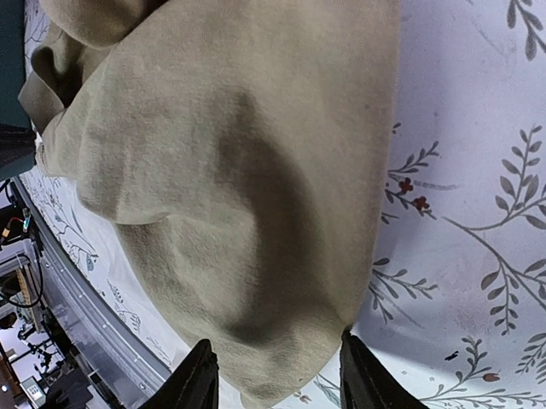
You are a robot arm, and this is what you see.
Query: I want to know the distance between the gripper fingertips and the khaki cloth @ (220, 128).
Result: Approximately 7.6 centimetres
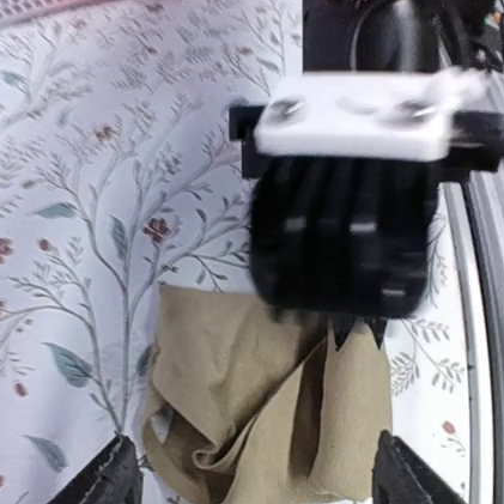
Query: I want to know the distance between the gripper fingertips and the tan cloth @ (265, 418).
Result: Approximately 7.6 centimetres
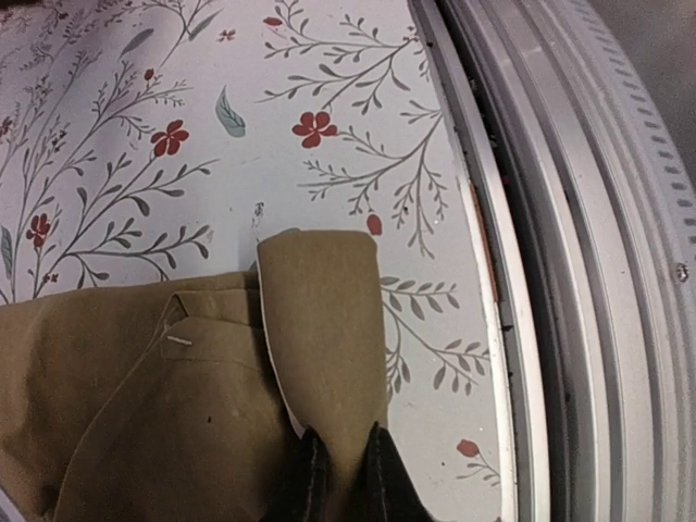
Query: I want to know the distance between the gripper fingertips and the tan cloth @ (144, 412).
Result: Approximately 6.4 centimetres
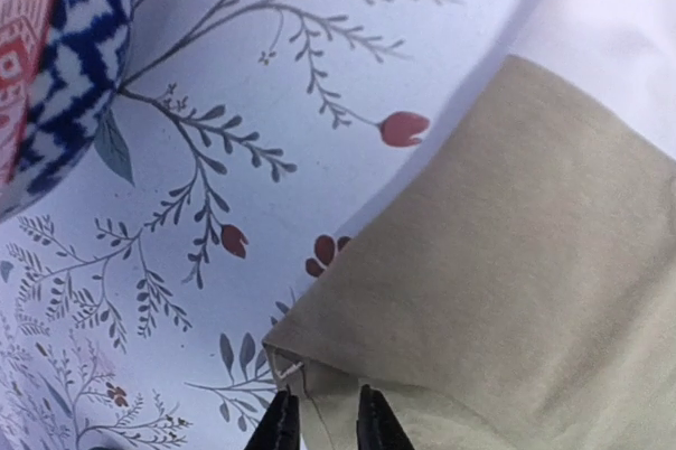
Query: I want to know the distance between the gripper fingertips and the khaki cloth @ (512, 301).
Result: Approximately 5.5 centimetres
